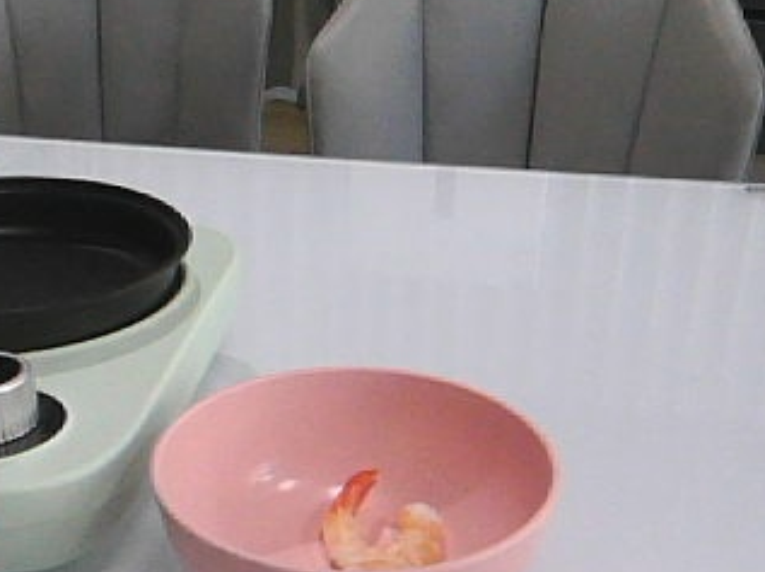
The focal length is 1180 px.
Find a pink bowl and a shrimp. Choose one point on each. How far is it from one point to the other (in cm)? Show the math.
Pink bowl: pixel (249, 469), depth ≈ 42.3 cm
Shrimp: pixel (416, 541), depth ≈ 41.5 cm
Offset across the image ≈ 6.4 cm
Depth offset = 42.3 - 41.5 = 0.8 cm
Straight-line distance = sqrt(offset across the image^2 + depth offset^2) = sqrt(6.4^2 + 0.8^2) = 6.4 cm
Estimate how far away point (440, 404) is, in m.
0.437
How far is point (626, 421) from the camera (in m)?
0.543
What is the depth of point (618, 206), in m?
0.824
